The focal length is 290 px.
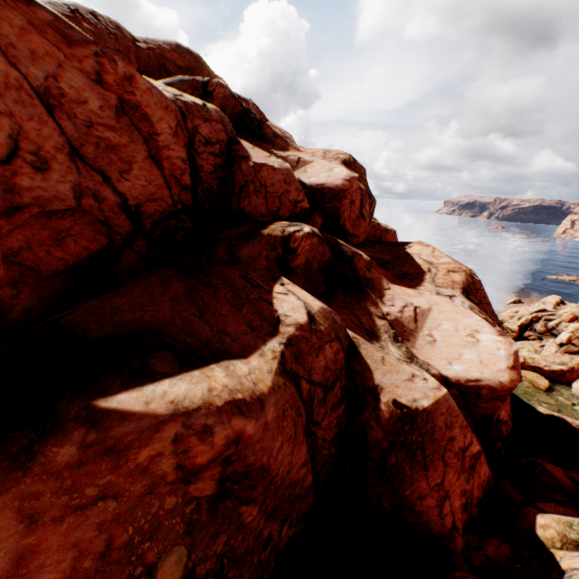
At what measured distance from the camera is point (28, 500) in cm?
421

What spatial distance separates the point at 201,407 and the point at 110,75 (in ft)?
49.1

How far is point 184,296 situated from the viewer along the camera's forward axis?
1053 centimetres

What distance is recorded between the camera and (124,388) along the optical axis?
580 cm

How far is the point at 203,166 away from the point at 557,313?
161ft

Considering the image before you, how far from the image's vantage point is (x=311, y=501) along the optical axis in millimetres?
10562

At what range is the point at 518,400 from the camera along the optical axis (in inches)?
1069

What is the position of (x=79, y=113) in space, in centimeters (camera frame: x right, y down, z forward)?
(-863, -722, 1188)

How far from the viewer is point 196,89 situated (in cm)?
2189

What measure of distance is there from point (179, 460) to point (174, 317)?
4.74 m

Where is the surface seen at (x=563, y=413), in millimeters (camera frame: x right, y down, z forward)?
(24667, 11212, 26094)

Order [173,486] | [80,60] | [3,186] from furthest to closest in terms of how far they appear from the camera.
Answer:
[80,60]
[3,186]
[173,486]

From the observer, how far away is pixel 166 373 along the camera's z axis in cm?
679

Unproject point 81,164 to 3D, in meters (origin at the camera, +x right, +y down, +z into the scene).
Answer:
(-8.58, -5.18, 11.96)

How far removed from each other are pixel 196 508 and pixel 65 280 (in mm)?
9294

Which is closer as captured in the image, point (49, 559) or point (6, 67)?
point (49, 559)

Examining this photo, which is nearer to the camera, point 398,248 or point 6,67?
point 6,67

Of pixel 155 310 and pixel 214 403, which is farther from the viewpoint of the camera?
pixel 155 310

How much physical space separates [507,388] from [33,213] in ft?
68.9

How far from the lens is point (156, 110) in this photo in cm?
1431

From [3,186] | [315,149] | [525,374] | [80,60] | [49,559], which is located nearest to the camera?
[49,559]

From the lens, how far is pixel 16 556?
4.00 metres

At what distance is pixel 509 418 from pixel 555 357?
77.9 feet
